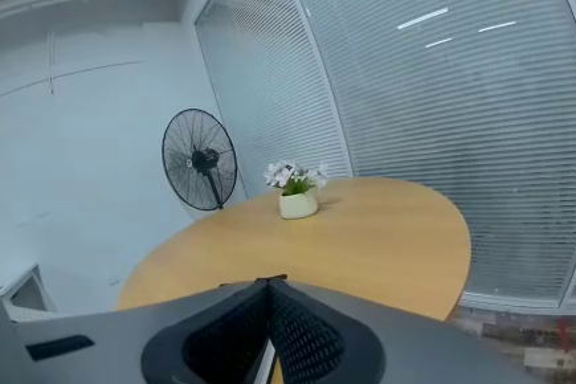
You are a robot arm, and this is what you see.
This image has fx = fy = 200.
The width of the fan is 21 in.
